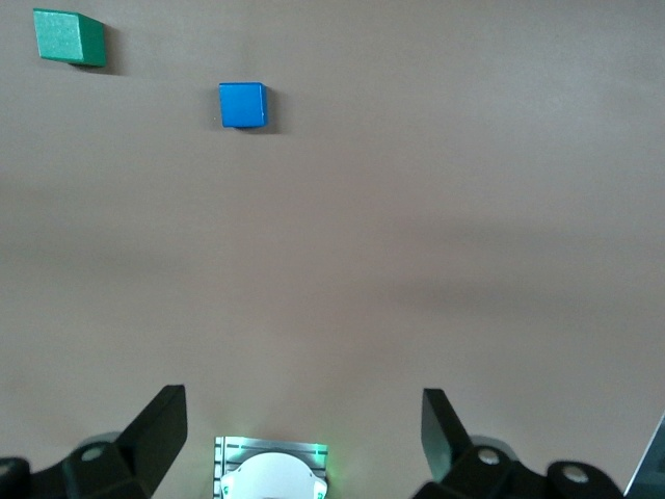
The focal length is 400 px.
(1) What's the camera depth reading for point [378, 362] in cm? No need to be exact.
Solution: 65 cm.
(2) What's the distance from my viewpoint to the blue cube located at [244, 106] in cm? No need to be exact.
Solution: 47 cm.
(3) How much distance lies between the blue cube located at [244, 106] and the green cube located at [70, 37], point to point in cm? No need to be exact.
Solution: 20 cm.
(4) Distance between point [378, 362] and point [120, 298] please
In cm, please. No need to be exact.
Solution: 41 cm.
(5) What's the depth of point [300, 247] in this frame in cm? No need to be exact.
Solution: 58 cm.
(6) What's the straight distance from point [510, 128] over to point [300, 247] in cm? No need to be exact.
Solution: 33 cm.
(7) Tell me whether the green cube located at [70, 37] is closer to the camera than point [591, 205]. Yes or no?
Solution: Yes.
